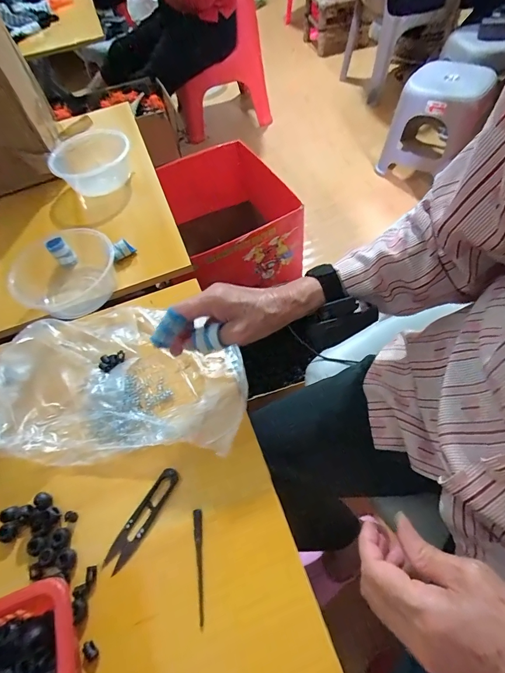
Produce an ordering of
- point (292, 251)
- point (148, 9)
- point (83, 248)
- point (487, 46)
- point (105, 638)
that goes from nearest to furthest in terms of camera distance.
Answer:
point (105, 638) < point (83, 248) < point (292, 251) < point (487, 46) < point (148, 9)

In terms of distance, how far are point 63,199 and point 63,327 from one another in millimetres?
322

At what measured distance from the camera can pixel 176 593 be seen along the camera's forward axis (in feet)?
1.038

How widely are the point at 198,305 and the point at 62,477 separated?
0.811 ft

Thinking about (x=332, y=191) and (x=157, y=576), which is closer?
(x=157, y=576)

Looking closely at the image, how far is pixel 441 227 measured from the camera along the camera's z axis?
0.296 meters

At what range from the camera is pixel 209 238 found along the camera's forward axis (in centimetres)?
117.1

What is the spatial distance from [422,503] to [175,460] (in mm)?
299

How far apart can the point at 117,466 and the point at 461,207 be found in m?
0.407

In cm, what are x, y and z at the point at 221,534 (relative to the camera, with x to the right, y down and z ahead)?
(-3.0, 19.3, 34.2)

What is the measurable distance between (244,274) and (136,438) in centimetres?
55.5

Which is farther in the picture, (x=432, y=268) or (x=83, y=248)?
(x=83, y=248)

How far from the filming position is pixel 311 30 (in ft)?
6.360

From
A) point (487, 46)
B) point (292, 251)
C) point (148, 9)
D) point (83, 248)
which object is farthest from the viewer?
point (148, 9)

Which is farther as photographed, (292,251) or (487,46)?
(487,46)

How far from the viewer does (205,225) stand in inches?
44.33

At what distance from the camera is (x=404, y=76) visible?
5.873 ft

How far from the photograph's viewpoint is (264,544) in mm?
336

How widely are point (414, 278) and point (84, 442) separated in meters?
0.395

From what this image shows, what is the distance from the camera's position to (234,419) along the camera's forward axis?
37.4cm

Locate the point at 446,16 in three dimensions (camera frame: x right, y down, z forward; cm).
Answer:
(82.6, -136.7, 147.5)

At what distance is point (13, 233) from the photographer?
0.721 meters

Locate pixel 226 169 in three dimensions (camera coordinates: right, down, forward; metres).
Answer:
(-0.076, -0.495, 1.031)
